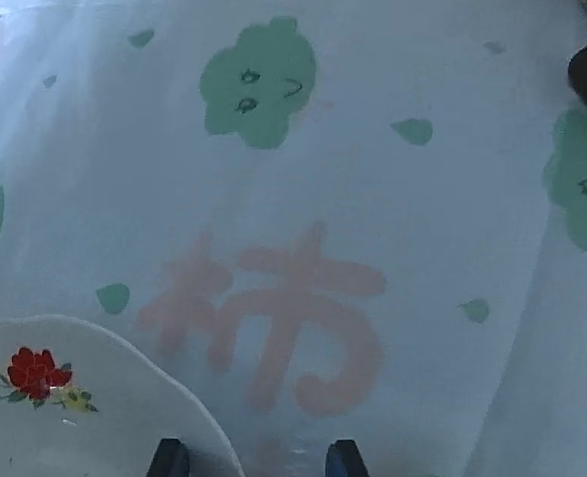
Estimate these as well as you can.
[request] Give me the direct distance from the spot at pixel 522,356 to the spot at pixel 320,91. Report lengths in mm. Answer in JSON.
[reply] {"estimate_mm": 115}
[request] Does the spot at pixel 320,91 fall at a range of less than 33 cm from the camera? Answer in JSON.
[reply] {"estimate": true}
